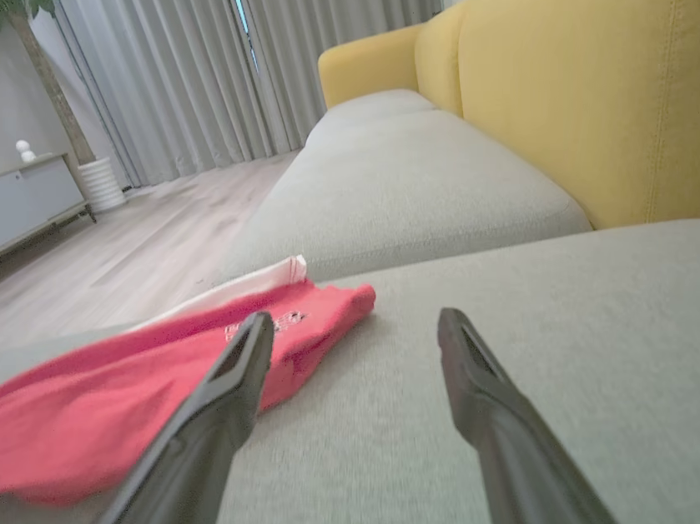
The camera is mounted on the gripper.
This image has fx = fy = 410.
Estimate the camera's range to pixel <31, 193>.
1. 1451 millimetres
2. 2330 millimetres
2. 2330 millimetres
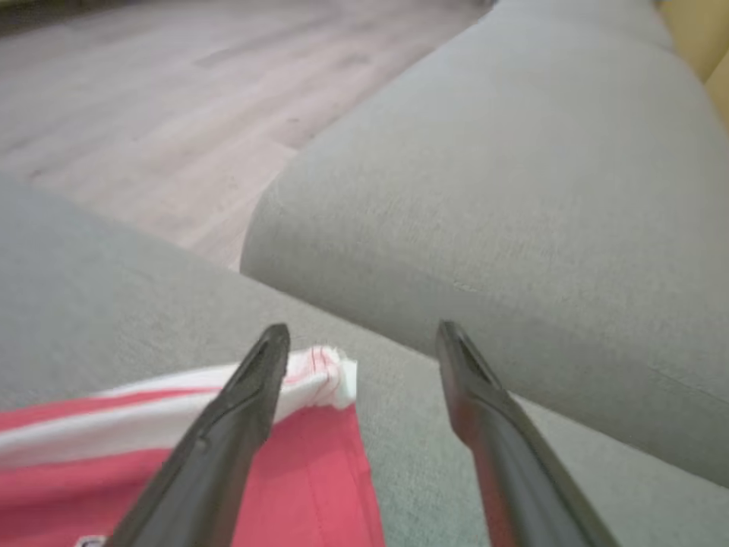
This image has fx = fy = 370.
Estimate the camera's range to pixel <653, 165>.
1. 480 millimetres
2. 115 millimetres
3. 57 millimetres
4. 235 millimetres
1. 480 millimetres
